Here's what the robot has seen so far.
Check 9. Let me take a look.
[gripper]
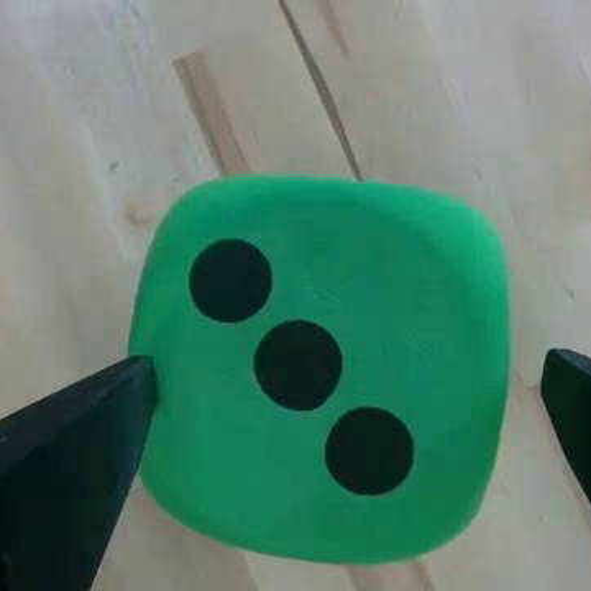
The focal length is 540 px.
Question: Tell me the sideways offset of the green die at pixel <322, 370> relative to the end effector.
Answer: It comes to 0.8 cm to the left.

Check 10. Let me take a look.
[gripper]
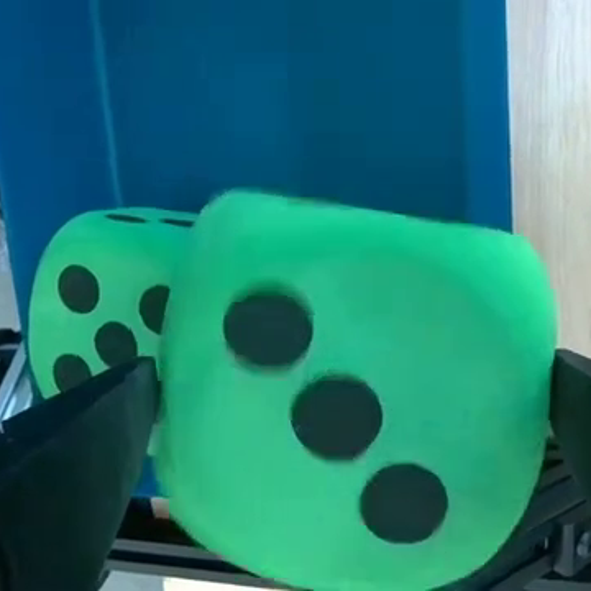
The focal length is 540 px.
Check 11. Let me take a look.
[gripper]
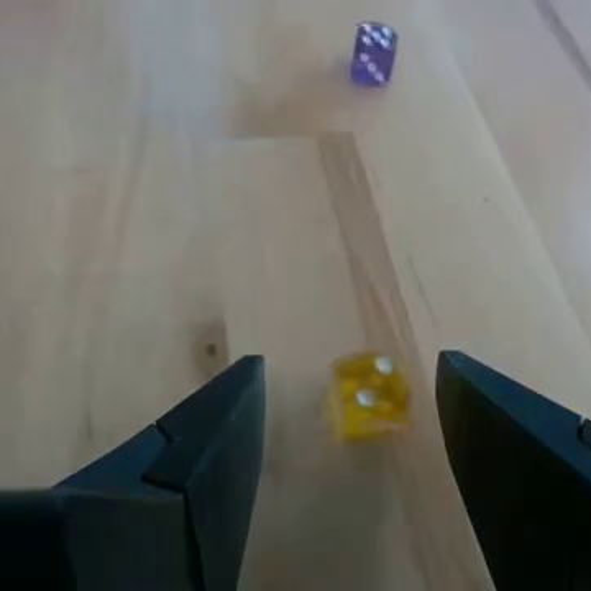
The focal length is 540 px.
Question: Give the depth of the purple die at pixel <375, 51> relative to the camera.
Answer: Looks like 17.1 cm.

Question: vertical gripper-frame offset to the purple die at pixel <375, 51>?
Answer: Target offset 6.8 cm up.

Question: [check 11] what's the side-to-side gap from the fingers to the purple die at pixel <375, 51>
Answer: Estimate: 1.0 cm to the right.

